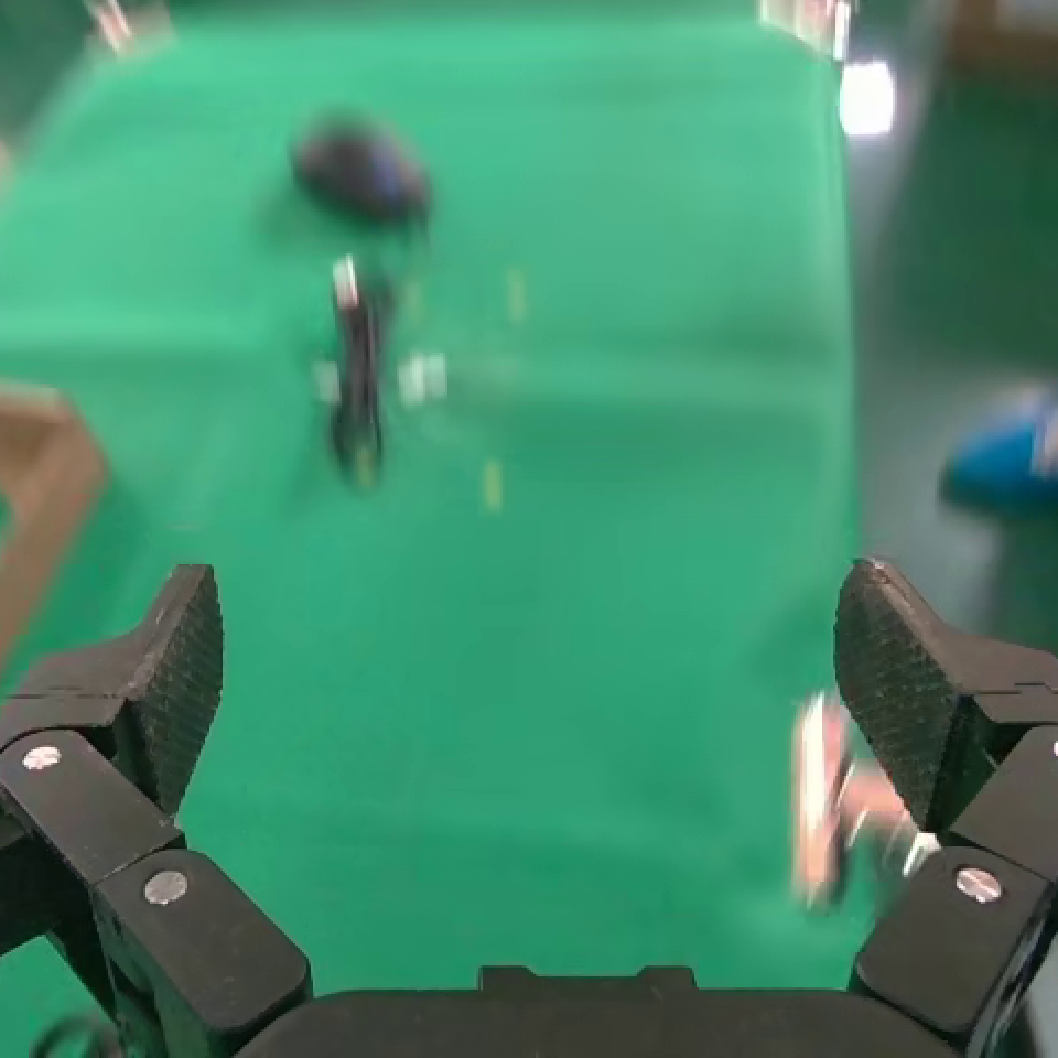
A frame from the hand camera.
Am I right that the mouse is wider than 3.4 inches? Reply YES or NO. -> NO
